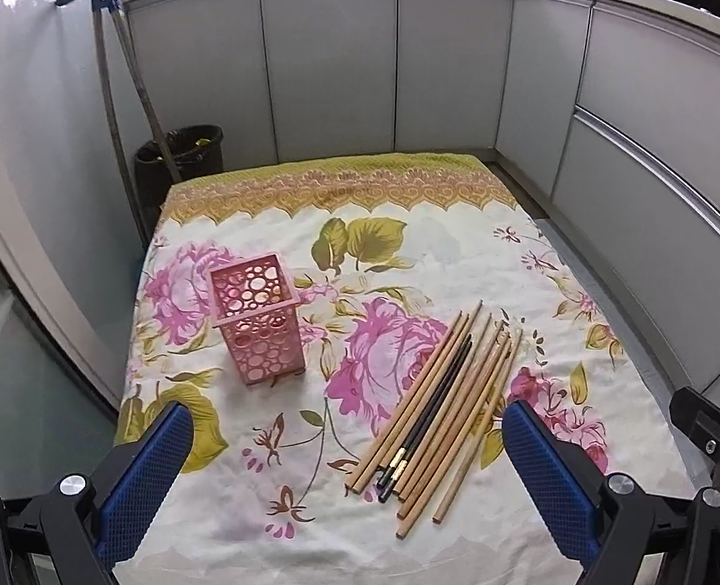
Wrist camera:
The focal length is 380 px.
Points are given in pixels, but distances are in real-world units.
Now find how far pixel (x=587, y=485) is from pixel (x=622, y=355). About 41.7 cm apart.
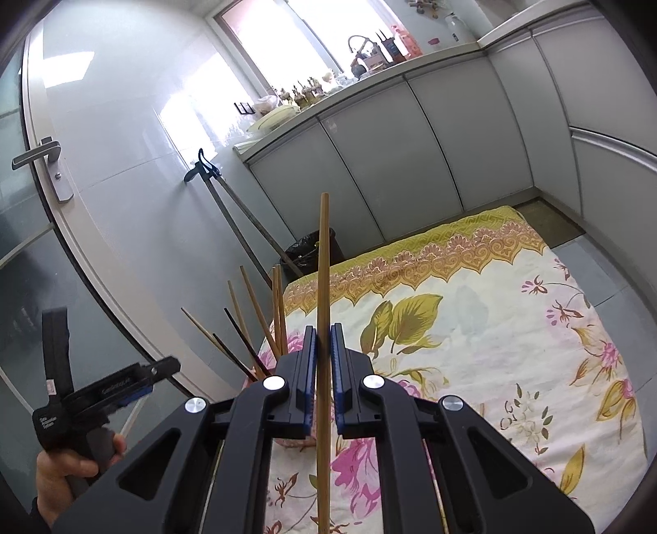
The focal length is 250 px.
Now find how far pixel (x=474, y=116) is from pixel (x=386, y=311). About 92.5 cm apart.
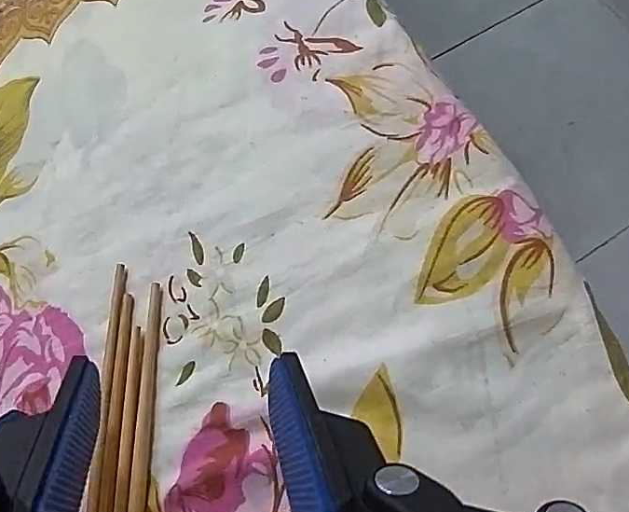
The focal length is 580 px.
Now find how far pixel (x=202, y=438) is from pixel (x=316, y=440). About 15.6 cm apart.
